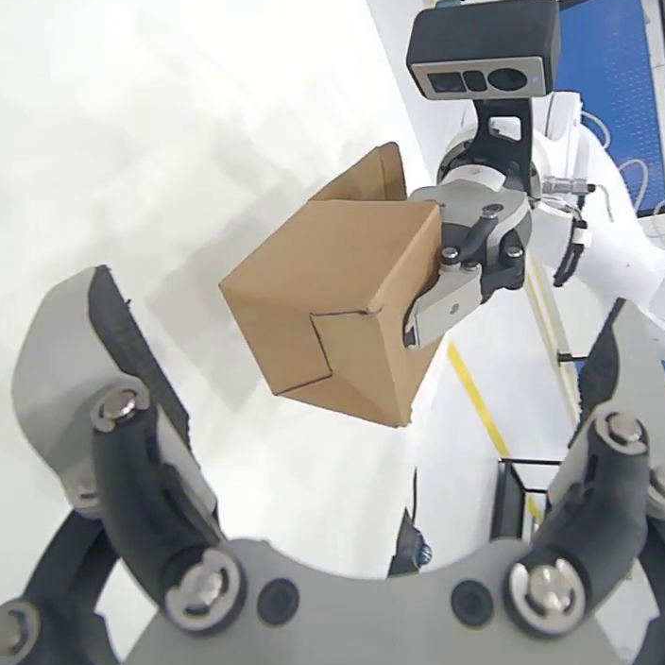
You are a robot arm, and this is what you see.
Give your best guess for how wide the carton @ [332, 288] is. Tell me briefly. A grasp on the carton @ [332, 288] requires a jaw opening of about 111 mm.
